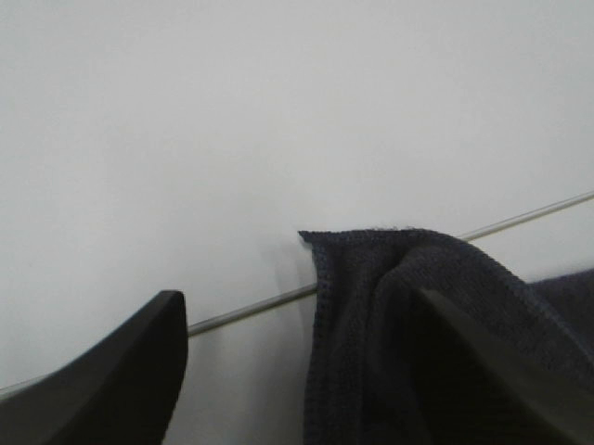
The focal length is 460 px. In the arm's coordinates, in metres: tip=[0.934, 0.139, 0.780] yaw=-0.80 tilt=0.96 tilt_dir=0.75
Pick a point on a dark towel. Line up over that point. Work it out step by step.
Dark towel: pixel (362, 399)
Where the gripper would land: (286, 374)
Offset right in the picture ≈ 0.025 m
Offset up in the picture ≈ -0.010 m
Picture right, in the arm's axes = (cos(yaw), sin(yaw)) = (cos(-0.80), sin(-0.80)) = (0.697, -0.717)
Picture up, in the arm's axes = (-sin(yaw), cos(yaw)) = (0.717, 0.697)
Move = offset right · picture right + offset up · picture up = 0.025 · (0.697, -0.717) + (-0.010) · (0.717, 0.697) = (0.010, -0.025) m
Target = tip + move = (0.934, 0.139) + (0.010, -0.025) = (0.944, 0.114) m
Distance to move = √(0.010² + (-0.025)²) = 0.027 m
Lined up before the move (within 0.02 m)? 0.027 ≥ 0.02, so no
